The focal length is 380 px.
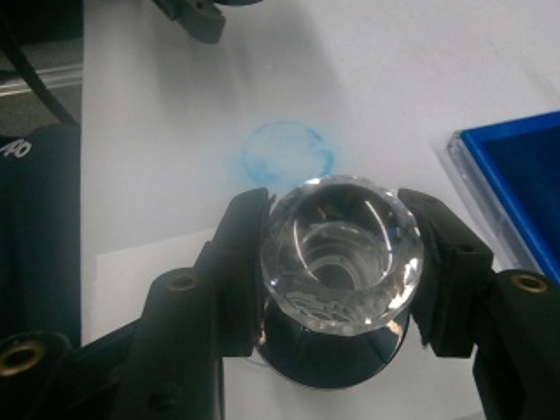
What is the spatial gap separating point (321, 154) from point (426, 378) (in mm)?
118

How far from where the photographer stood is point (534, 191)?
0.572ft

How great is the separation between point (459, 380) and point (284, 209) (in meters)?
0.114

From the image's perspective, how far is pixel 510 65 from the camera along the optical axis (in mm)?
237

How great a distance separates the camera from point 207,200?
0.628ft

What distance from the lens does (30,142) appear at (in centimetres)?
25.7

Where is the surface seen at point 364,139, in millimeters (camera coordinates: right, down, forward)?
(47, -39, 209)

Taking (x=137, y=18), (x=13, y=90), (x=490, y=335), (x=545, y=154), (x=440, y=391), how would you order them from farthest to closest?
(x=13, y=90) > (x=137, y=18) > (x=545, y=154) > (x=440, y=391) > (x=490, y=335)

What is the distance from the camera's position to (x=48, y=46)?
122.3cm

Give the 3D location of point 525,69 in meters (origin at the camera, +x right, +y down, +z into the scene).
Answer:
(0.159, -0.091, 0.236)

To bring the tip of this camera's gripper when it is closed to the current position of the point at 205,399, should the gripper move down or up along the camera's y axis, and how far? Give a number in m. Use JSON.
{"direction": "down", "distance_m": 0.018}

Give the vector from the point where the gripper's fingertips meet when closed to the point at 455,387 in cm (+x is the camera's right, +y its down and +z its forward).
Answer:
(5.5, 6.4, 3.5)

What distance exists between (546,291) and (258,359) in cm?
11.4

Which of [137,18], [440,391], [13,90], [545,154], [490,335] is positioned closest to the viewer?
[490,335]

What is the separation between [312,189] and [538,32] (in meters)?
0.264

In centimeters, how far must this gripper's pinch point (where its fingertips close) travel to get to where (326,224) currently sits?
2.0

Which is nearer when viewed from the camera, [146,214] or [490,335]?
[490,335]

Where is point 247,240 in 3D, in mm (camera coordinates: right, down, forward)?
(-7, 7, 82)

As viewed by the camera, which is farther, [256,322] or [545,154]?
[545,154]

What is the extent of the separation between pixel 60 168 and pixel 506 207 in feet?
0.824

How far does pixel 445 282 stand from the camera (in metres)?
0.076

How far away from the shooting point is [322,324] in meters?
0.079

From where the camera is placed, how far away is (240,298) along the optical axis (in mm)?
78

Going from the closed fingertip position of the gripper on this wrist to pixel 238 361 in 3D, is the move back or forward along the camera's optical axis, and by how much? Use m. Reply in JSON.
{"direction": "forward", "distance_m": 0.042}

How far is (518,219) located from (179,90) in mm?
195

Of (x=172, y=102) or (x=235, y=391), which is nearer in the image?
(x=235, y=391)

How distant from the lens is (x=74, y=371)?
63 mm
